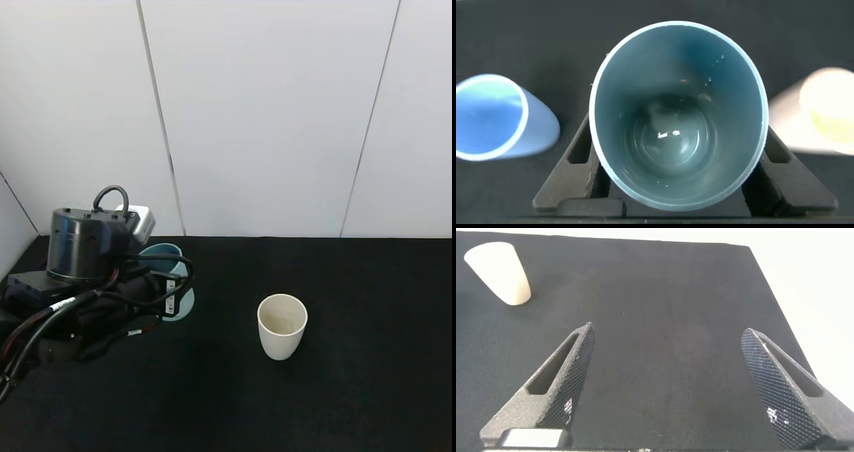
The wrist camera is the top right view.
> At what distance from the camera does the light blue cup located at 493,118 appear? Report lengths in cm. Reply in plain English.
Looking through the camera, the light blue cup located at 493,118 is about 22 centimeters away.
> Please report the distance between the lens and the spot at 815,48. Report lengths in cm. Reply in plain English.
The z-distance from the camera to the spot at 815,48 is 30 centimeters.
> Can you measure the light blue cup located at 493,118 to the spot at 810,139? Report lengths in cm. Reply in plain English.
The 3D distance between the light blue cup located at 493,118 and the spot at 810,139 comes to 33 centimeters.
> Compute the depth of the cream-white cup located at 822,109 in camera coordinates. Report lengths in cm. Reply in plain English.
The camera sees the cream-white cup located at 822,109 at a depth of 19 centimeters.
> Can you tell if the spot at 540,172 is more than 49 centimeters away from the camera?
Nope
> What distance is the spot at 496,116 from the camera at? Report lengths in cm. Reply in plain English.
The spot at 496,116 is at a depth of 23 centimeters.
